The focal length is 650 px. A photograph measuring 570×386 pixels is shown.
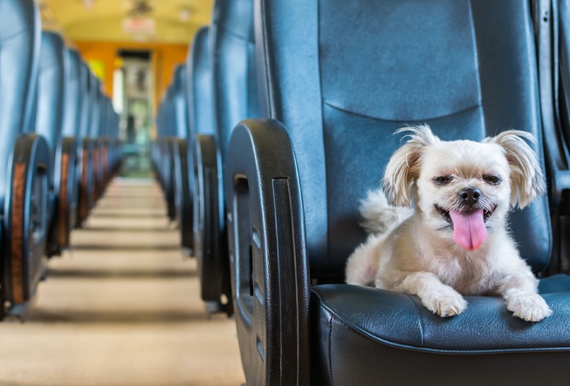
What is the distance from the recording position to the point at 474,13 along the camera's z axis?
5.17 feet

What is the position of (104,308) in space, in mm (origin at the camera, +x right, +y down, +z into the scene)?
(-708, 451, 2559)

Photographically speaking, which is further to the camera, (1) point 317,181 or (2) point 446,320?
(1) point 317,181

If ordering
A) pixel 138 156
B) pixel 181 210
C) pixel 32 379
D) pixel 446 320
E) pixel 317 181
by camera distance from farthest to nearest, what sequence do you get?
pixel 138 156
pixel 181 210
pixel 32 379
pixel 317 181
pixel 446 320

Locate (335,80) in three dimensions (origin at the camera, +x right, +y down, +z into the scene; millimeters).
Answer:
(116, -258, 1498)

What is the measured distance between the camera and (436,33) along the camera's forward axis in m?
1.57

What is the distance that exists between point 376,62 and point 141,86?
17374 millimetres

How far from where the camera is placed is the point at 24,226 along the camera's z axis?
186 centimetres

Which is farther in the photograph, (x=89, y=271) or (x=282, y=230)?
(x=89, y=271)

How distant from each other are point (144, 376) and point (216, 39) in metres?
1.05

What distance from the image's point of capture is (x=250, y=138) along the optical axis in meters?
1.10

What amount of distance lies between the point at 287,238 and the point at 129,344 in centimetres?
127

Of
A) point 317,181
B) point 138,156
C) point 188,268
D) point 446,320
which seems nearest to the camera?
point 446,320

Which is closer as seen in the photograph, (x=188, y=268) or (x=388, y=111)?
(x=388, y=111)

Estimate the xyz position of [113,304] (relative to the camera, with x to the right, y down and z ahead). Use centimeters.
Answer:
(-69, 45, 262)

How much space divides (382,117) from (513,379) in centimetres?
73

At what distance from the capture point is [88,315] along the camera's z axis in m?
2.44

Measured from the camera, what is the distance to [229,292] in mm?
2096

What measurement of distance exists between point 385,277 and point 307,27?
2.00 feet

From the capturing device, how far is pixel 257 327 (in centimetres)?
112

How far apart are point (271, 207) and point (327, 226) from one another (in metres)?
0.43

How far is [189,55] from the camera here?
3.12 meters

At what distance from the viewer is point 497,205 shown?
114cm
